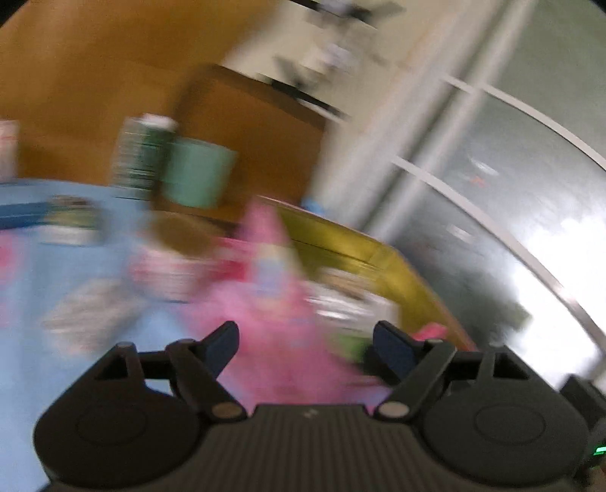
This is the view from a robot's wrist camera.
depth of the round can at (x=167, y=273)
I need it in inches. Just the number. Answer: 8.8
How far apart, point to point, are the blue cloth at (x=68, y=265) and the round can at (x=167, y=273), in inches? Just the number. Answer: 4.3
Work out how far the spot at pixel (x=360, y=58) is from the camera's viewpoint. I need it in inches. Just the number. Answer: 19.3
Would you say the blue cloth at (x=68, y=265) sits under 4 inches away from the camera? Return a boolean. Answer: False
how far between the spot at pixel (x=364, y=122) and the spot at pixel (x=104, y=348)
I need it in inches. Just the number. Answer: 26.8
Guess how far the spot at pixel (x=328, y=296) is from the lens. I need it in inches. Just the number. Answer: 12.9
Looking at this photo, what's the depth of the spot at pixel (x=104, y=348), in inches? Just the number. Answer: 6.3
